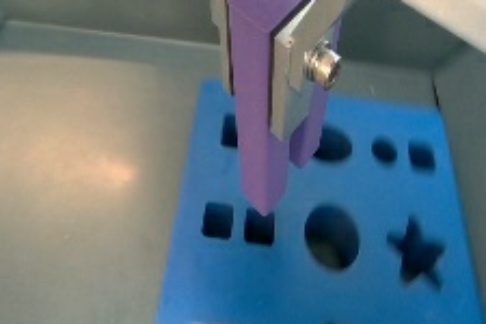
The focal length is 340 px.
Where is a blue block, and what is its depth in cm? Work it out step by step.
Pixel: (351, 312)
Endpoints: (169, 262), (469, 262)
Apparent size = 469 - 169 = 300 px
Actual size ≈ 22.8 cm
Distance = focal length · actual size / apparent size = 340 · 22.8 / 300 = 25.8 cm
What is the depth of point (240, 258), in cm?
25.2
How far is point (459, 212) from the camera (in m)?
0.27
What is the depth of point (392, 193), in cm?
27.9
